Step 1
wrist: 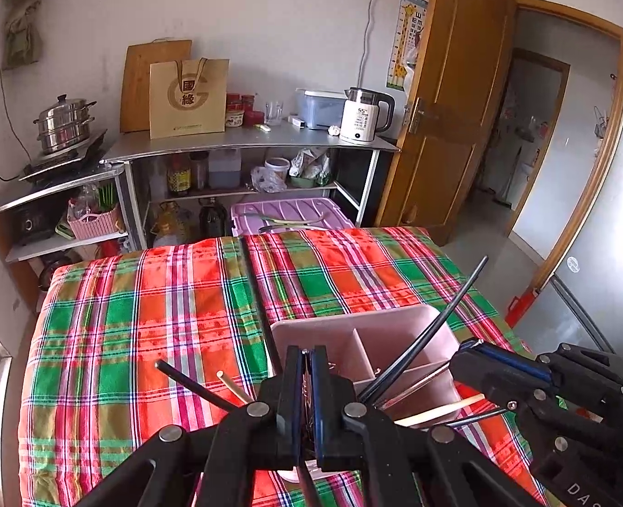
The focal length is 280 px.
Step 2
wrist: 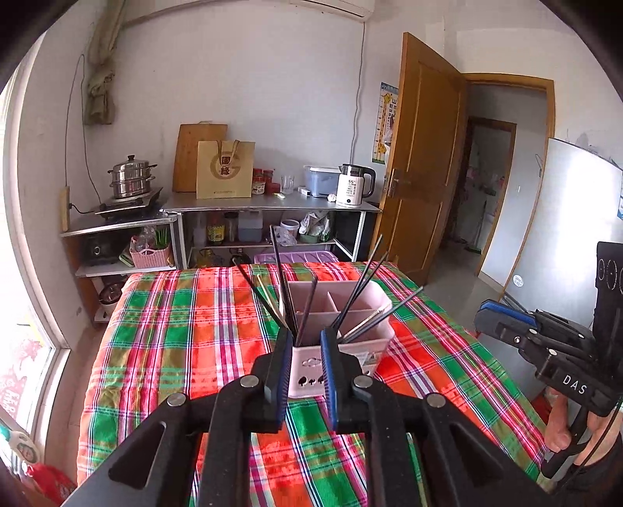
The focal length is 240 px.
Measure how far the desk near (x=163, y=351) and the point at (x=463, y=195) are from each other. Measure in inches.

148.0

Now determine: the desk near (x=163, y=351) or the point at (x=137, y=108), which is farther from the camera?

point at (x=137, y=108)

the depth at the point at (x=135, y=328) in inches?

14.2

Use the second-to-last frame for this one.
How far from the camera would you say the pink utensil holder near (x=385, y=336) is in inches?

9.1

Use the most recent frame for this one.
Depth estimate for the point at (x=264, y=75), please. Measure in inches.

43.9

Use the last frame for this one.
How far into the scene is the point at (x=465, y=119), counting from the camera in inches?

50.9

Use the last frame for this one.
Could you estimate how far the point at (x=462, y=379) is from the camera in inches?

13.7

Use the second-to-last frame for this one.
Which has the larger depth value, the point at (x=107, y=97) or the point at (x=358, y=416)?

point at (x=107, y=97)

